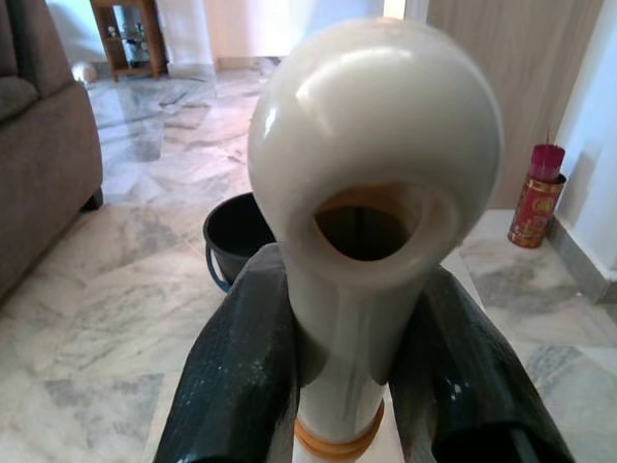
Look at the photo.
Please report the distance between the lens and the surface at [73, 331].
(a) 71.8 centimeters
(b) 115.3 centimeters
b
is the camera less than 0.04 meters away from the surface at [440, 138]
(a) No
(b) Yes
a
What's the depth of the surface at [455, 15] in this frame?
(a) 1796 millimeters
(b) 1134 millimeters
b
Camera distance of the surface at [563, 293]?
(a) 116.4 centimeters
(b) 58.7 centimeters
a
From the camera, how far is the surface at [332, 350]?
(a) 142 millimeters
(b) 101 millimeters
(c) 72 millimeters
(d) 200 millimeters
c
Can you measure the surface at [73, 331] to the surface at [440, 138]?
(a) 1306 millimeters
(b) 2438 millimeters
a
